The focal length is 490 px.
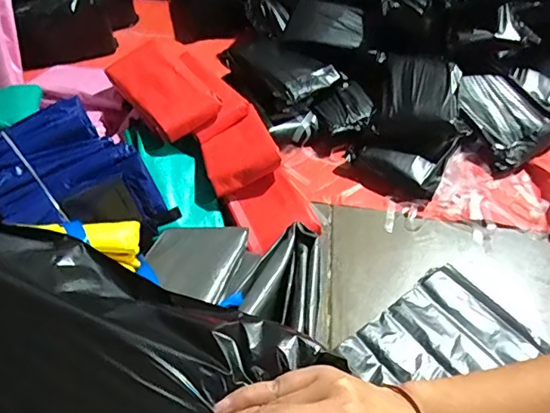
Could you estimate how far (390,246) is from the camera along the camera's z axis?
1.135 metres

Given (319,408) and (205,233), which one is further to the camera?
(205,233)

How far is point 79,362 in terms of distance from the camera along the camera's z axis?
0.318 meters

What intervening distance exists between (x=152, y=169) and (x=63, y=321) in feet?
2.717

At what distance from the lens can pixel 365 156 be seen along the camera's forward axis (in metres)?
1.242

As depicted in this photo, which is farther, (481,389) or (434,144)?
(434,144)

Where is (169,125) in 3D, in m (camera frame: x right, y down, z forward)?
(-0.248, -0.191, 1.145)

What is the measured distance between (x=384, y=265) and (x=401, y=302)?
11.8 centimetres

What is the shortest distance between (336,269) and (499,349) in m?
0.355

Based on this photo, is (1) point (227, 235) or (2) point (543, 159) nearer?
(1) point (227, 235)

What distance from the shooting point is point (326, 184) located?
1.242 meters

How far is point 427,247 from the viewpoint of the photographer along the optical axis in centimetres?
112.8

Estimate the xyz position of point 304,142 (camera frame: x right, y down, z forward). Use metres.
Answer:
(0.081, -0.173, 1.319)

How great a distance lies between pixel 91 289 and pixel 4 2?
1311 millimetres

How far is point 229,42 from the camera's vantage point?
1572 millimetres

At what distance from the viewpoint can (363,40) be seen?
1.414 m

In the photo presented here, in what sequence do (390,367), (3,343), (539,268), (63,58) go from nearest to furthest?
(3,343) < (390,367) < (539,268) < (63,58)

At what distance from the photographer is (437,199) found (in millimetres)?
1208

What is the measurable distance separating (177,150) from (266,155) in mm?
222

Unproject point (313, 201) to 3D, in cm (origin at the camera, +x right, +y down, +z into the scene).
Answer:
(9.6, -1.2, 120.4)

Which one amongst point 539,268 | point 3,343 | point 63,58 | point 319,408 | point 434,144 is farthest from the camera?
point 63,58

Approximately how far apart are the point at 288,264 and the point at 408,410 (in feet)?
1.908

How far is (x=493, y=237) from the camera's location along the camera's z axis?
1151 mm
